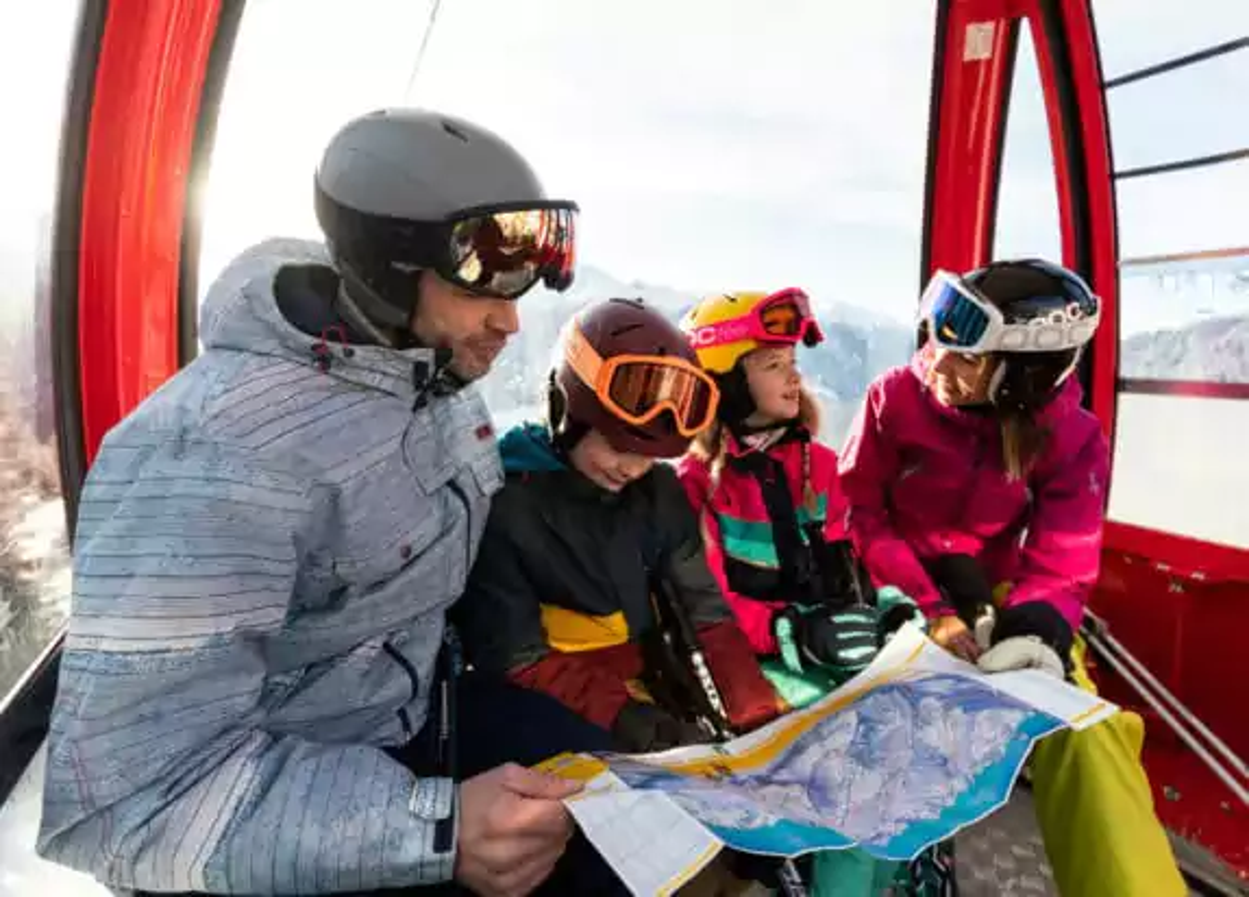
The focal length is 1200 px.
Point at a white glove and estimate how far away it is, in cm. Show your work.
Pixel: (1021, 656)
Opposite edges: (980, 656), (1060, 658)
Size in the image = sqrt((1060 - 980)^2 + (658 - 656)^2) = 80 px
Real size: about 11.5 cm
Depth = focal length * real size / size in the image = 1200 * 11.5 / 80 = 172.5 cm
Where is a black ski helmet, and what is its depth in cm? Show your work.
Pixel: (416, 203)
Opposite edges: (323, 231), (529, 166)
Size in the image = sqrt((529 - 323)^2 + (231 - 166)^2) = 216 px
Real size: about 23.8 cm
Depth = focal length * real size / size in the image = 1200 * 23.8 / 216 = 132.2 cm
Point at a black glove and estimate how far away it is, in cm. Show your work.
Pixel: (832, 636)
Opposite edges: (773, 623), (877, 645)
Size in the image = sqrt((877 - 773)^2 + (645 - 623)^2) = 106 px
Real size: about 15.9 cm
Depth = focal length * real size / size in the image = 1200 * 15.9 / 106 = 180.0 cm
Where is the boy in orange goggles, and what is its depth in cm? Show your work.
Pixel: (610, 538)
Opposite edges: (601, 303), (619, 747)
Size in the image = sqrt((619 - 601)^2 + (747 - 303)^2) = 444 px
Real size: about 64.1 cm
Depth = focal length * real size / size in the image = 1200 * 64.1 / 444 = 173.2 cm
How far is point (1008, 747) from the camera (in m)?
1.349
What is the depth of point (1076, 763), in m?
1.536
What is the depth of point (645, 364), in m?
1.655
